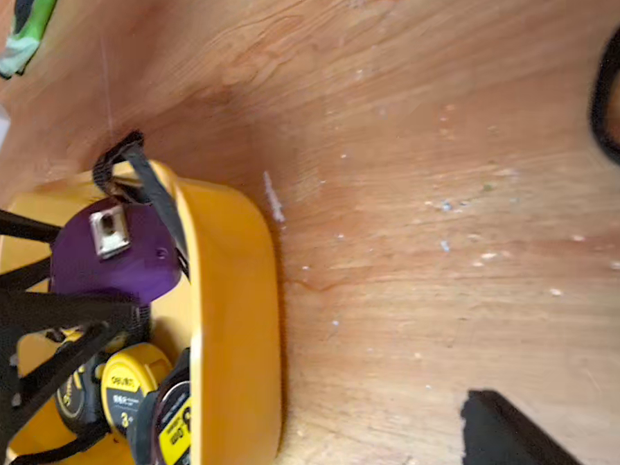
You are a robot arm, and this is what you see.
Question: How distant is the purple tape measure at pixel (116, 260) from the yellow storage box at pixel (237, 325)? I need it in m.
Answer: About 0.079 m apart.

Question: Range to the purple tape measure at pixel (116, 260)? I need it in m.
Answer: 0.236 m, roughly.

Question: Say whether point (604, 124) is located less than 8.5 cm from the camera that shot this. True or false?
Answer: False

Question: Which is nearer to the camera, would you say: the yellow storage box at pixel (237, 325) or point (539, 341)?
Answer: Point (539, 341) is in front.

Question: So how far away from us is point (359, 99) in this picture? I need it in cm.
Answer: It's about 21.6 cm away.

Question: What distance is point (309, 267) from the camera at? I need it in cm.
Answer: Around 23.6 cm.

